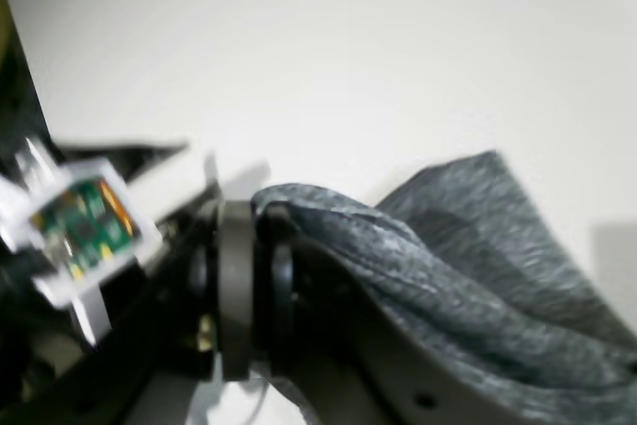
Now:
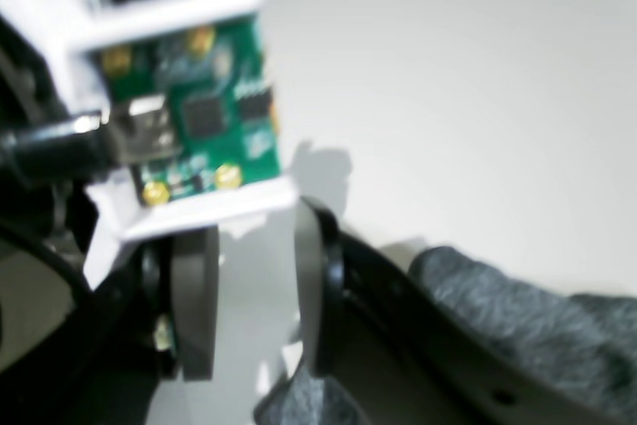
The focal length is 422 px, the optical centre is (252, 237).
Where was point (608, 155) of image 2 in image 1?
[318, 9]
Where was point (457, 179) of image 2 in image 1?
[234, 67]
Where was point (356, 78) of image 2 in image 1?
[157, 20]
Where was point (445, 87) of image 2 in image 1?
[215, 3]
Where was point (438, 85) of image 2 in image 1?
[211, 3]
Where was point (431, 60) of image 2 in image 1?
out of view
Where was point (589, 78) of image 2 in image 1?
out of view
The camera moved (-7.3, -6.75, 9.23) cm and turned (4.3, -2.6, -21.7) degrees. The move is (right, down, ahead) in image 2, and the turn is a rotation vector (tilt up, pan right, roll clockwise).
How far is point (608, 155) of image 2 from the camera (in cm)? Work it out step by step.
Same point in image 1: (318, 9)
Lens distortion: small
Without the rotation = (318, 9) rotated by (-4.3, 2.6, 21.7) degrees = (407, 88)
Disparity in x = 407 - 608 = -201 px
Pixels from centre = 407 - 252 = 155 px
Depth = (focal length * move right - pixels from centre * move ahead) / disparity = (422 * (-7.3) - 155 * 9.23) / (-201) = (-3080.6 - 1430.65) / (-201) = -4511.25 / (-201) = 22.4 cm
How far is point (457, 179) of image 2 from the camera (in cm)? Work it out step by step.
Same point in image 1: (234, 67)
Lens distortion: small
Without the rotation = (234, 67) rotated by (-4.3, 2.6, 21.7) degrees = (310, 110)
Disparity in x = 310 - 457 = -147 px
Pixels from centre = 310 - 252 = 58 px
Depth = (focal length * move right - pixels from centre * move ahead) / disparity = (422 * (-7.3) - 58 * 9.23) / (-147) = (-3080.6 - 535.34) / (-147) = -3615.94 / (-147) = 24.6 cm
